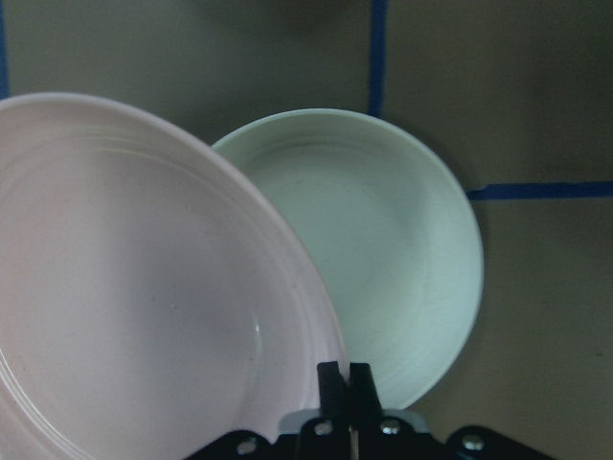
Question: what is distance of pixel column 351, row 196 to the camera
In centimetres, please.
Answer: The distance between the lens and pixel column 351, row 196 is 27.2 cm.

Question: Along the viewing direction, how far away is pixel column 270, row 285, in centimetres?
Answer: In camera coordinates, pixel column 270, row 285 has a depth of 17.1 cm.

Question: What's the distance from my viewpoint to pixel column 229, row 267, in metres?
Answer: From where the picture was taken, pixel column 229, row 267 is about 0.176 m away.

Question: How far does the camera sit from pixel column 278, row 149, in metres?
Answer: The z-distance from the camera to pixel column 278, row 149 is 0.262 m.

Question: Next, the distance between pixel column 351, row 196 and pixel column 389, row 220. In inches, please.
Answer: Pixel column 351, row 196 and pixel column 389, row 220 sit about 1.1 in from each other.

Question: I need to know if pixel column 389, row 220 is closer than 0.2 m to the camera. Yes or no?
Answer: No.

